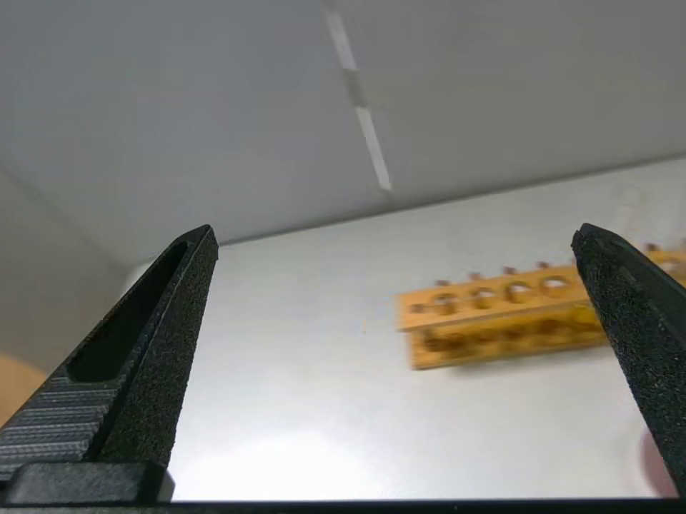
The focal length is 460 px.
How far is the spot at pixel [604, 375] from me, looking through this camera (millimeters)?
398 millimeters.
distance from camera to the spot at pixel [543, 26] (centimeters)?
41.9 centimeters.
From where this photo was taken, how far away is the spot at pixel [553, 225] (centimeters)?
51.4 centimeters.
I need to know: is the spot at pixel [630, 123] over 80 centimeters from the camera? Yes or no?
No.
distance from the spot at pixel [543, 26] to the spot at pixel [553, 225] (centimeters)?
21.0 centimeters.
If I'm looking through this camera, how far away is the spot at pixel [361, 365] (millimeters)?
480 millimeters.
